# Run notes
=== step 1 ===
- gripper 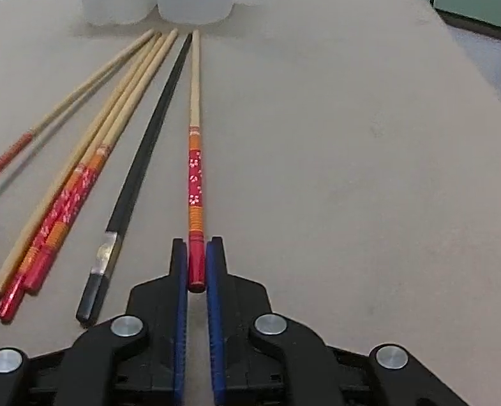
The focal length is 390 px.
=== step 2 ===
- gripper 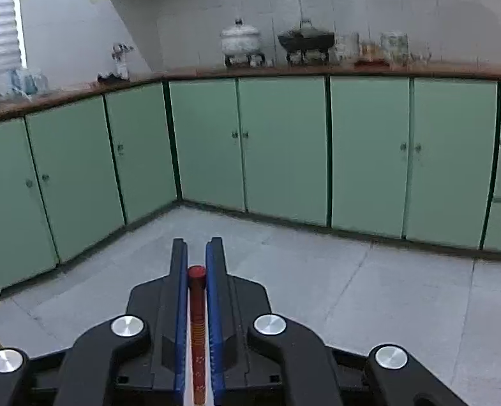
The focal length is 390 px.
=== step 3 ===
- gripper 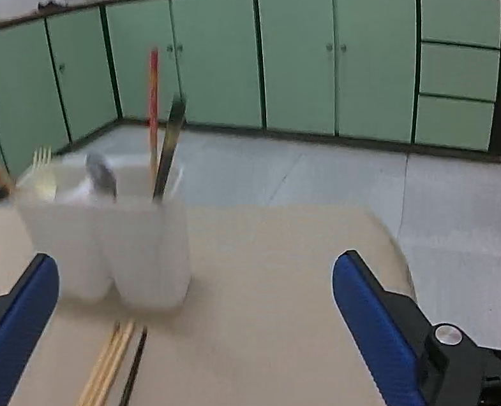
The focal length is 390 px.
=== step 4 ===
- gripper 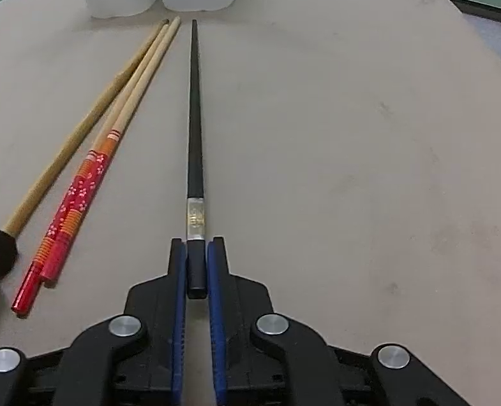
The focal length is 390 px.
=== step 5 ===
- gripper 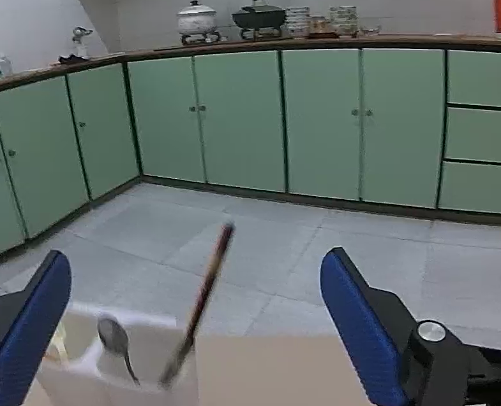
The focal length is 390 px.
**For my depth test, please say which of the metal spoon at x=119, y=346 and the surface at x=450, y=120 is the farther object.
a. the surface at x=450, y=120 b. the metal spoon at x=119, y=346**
a

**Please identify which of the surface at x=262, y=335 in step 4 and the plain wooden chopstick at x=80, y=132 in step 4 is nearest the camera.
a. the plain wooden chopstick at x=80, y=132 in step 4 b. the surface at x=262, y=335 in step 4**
b

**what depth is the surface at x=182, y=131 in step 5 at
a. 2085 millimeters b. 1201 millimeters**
a

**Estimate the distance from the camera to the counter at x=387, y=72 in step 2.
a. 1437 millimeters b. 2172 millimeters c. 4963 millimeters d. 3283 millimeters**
a

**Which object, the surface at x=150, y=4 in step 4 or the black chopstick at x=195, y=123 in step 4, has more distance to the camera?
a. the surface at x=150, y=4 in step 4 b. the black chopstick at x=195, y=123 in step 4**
a

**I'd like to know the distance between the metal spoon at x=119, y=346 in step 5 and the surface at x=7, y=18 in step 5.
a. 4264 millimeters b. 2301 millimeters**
b

